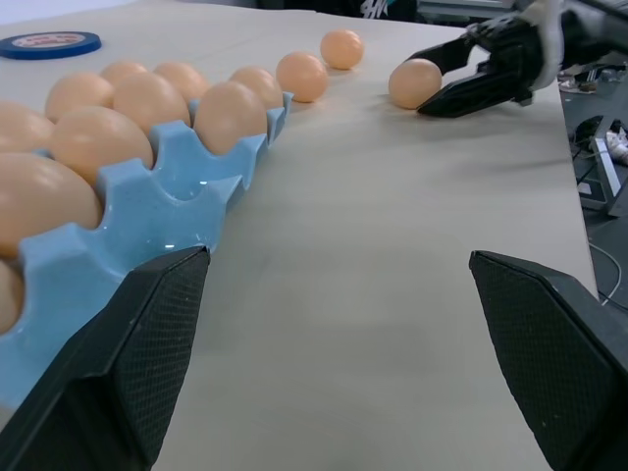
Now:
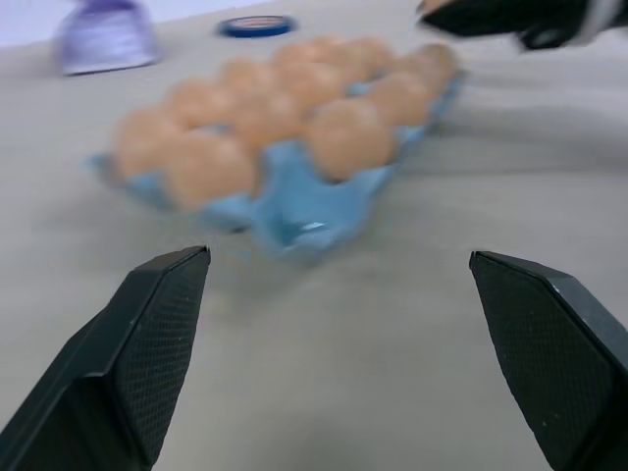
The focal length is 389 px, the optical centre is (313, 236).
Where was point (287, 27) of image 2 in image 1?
[94, 45]
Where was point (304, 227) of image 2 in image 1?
hidden
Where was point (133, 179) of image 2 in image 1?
out of view
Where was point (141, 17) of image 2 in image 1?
out of view
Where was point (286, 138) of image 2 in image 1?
[58, 219]
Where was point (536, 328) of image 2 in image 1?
on the gripper
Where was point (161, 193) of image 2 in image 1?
out of view
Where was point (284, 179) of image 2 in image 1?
[57, 281]
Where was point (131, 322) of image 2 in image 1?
on the gripper
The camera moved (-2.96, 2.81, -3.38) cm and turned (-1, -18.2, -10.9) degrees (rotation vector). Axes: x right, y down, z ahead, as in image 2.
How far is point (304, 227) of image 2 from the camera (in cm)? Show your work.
In image 1: hidden, so can't triangulate
Depth by eye ≈ 18.2 cm
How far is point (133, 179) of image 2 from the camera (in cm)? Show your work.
In image 1: out of view, so can't triangulate
Depth by eye ≈ 18.7 cm
